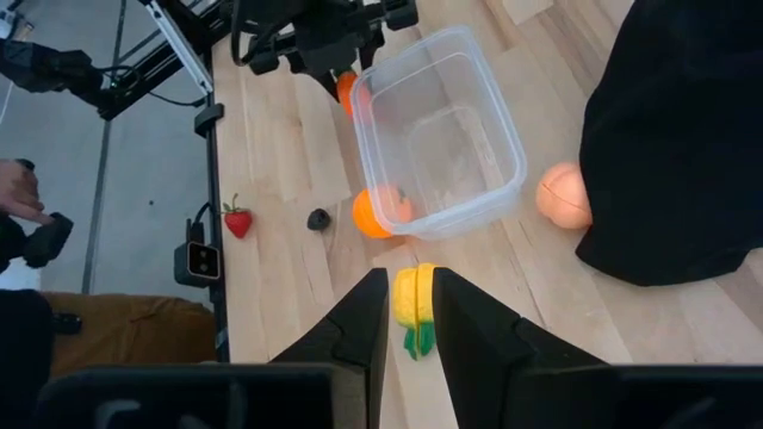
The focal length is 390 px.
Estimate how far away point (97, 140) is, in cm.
269.2
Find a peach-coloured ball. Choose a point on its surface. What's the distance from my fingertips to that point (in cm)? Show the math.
Where the fingertips would meet: pixel (416, 283), depth: about 10.9 cm
Peach-coloured ball: pixel (563, 196), depth: about 29.1 cm
Forward = object depth - fingertip depth = 29.1 - 10.9 = 18.2 cm
Right of the fingertips: about 12.9 cm
Down from the fingertips: about -3.5 cm
Total distance = sqrt(forward^2 + right^2 + down^2) = sqrt(18.2^2 + 12.9^2 + (-3.5)^2) = 22.6 cm
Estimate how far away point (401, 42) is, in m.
0.482
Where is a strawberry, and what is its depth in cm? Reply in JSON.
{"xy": [236, 218], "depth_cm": 47.9}
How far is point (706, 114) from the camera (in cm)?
22.9
